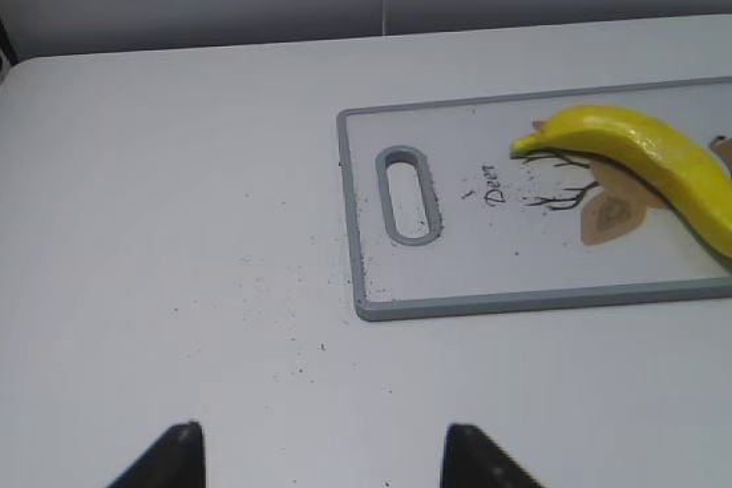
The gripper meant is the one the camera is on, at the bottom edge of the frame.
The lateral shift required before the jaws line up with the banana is 0.24 m to the right.
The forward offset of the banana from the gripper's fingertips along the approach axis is 0.35 m.
